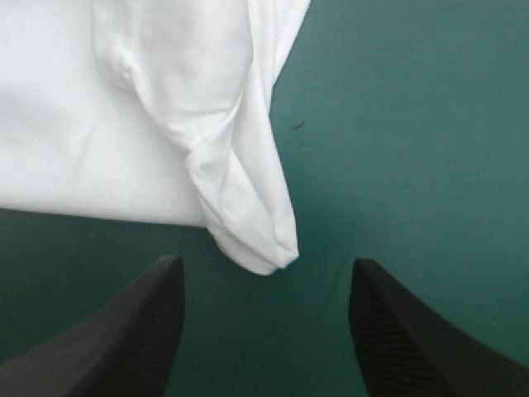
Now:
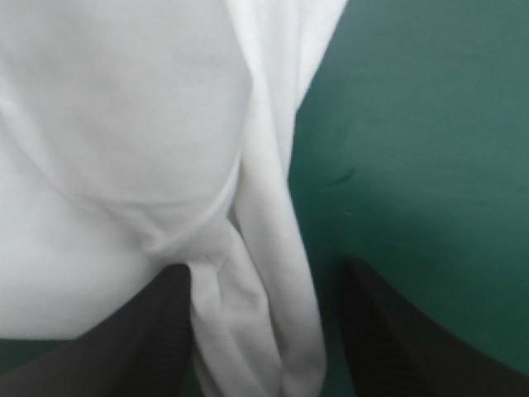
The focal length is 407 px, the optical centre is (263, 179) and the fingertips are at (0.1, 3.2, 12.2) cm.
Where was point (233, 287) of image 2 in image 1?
[235, 184]
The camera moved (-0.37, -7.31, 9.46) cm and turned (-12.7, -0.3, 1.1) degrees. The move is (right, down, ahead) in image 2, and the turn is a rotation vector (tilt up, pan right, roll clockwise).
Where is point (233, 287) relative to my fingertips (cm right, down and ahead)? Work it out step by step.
In image 1: (235, 184)
Lens distortion: small
Without the rotation = (235, 184) rotated by (12.7, 0.3, -1.1) degrees = (236, 93)
Disparity in y = 93 - 287 = -194 px
Pixels from centre = 93 - 179 = -86 px
Depth = (focal length * move down - pixels from centre * move ahead) / disparity = (407 * (-7.31) - (-86) * 9.46) / (-194) = (-2975.17 - (-813.56)) / (-194) = -2161.61 / (-194) = 11.1 cm
Right of the camera = (x - centre x) * depth / focal length = (233 - 263) * 11.1 / 407 = -0.8 cm
Down from the camera = (y - centre y) * depth / focal length = (287 - 179) * 11.1 / 407 = 2.9 cm
Offset = (right, down, depth) - fingertips = (-0.8, 2.9, 11.1) - (0.1, 3.2, 12.2) = (-0.9, -0.3, -1.1) cm
Would closing now pinch that exact spot? yes
